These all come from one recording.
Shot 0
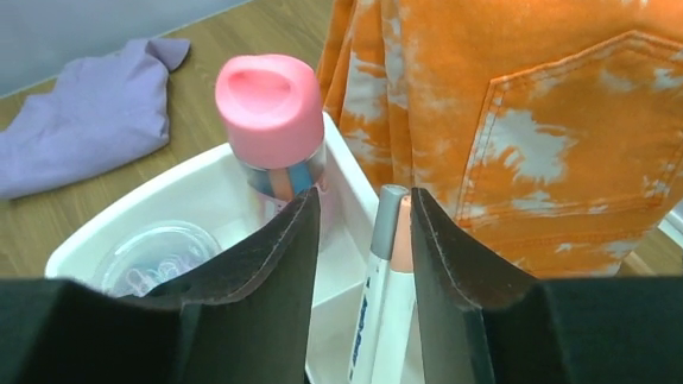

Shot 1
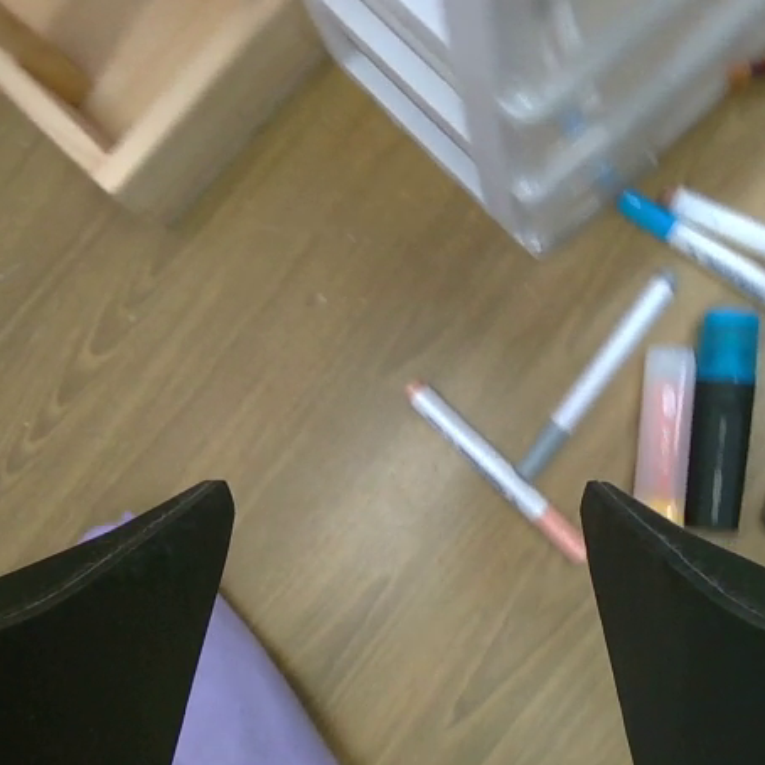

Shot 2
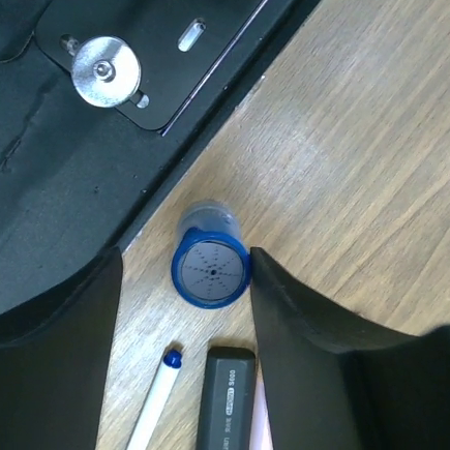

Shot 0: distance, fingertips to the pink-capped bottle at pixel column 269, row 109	5.9cm.
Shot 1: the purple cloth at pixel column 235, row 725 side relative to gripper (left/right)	Left.
